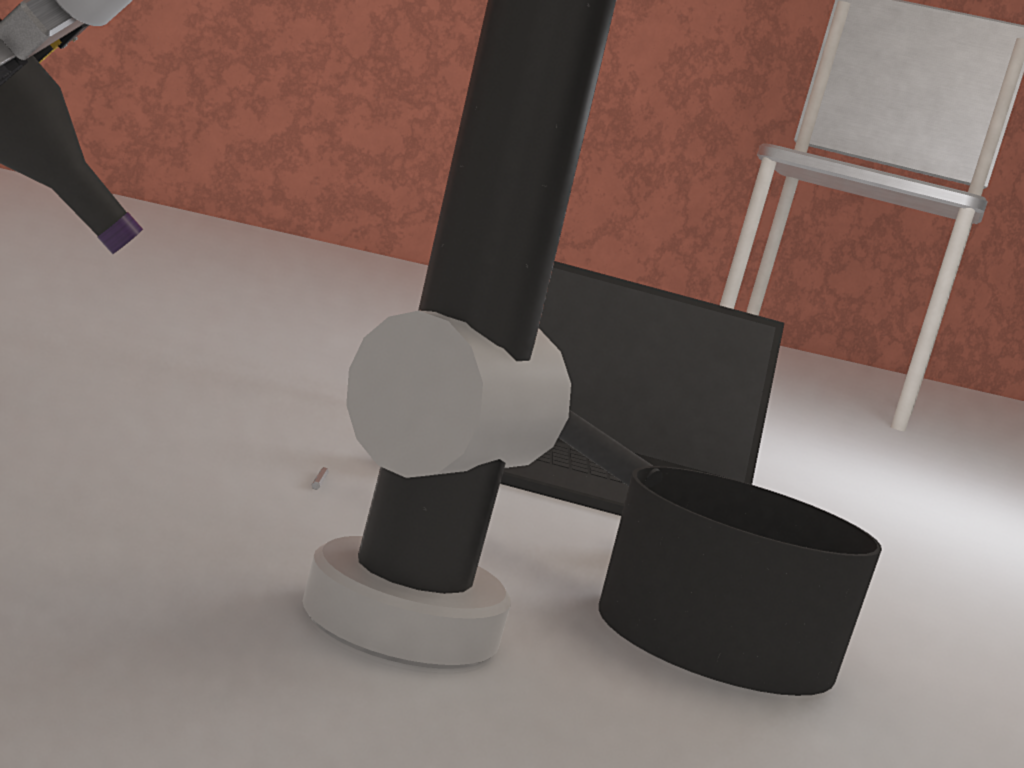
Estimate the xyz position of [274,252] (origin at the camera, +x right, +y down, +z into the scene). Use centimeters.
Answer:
(-48.3, -26.8, 265.3)

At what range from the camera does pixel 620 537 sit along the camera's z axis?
0.863 m

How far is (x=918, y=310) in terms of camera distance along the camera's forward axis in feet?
13.442

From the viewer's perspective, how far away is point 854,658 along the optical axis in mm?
928

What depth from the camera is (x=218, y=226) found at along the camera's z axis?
113.70 inches

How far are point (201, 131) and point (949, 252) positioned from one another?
169.1 cm

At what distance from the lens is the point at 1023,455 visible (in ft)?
8.628

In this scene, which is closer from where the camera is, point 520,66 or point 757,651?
point 520,66

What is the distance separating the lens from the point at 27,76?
92.1 centimetres

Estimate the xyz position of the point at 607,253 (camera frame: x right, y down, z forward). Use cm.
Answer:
(26.2, -35.8, 357.6)

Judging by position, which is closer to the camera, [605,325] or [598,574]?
[598,574]

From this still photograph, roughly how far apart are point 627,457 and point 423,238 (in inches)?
97.25

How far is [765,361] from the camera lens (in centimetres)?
142.2

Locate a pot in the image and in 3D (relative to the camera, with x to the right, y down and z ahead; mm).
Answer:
(728,574), at (132, 116, 794)

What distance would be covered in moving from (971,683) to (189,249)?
1701mm

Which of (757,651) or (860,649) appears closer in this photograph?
(757,651)

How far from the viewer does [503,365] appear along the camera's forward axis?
69.0 cm

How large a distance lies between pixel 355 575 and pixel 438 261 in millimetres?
176
